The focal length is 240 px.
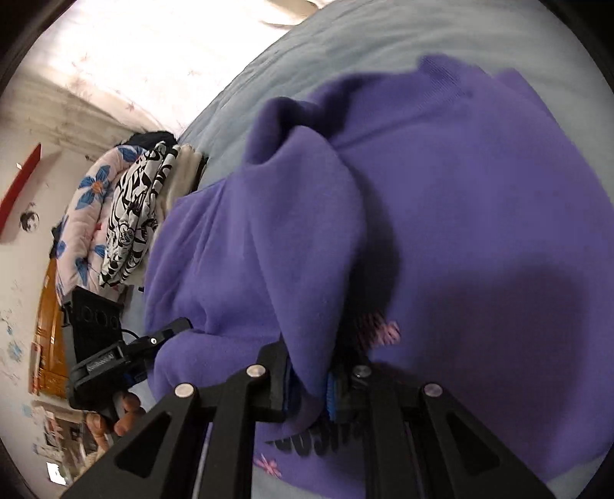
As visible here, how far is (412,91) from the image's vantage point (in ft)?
0.399

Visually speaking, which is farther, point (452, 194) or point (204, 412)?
point (452, 194)

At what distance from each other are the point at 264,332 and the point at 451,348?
9.9cm

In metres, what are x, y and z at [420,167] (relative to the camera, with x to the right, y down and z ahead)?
(0.064, -0.055, 0.113)

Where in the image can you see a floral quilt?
(90,220)

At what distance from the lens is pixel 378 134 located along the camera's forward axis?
137mm

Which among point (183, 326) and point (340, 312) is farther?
point (183, 326)

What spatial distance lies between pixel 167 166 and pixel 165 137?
84.4cm

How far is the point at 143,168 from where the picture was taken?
38.5cm

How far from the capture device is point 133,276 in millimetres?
445

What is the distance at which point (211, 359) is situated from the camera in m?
0.129

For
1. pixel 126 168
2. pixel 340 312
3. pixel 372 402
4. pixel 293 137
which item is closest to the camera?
pixel 372 402

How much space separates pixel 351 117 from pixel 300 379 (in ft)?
0.554

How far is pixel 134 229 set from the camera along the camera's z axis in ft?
1.078

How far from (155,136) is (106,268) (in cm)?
89.8

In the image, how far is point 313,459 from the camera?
9.5cm

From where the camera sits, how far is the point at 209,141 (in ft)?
1.668

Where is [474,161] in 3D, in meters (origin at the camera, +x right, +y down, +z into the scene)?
(0.091, -0.056, 0.095)
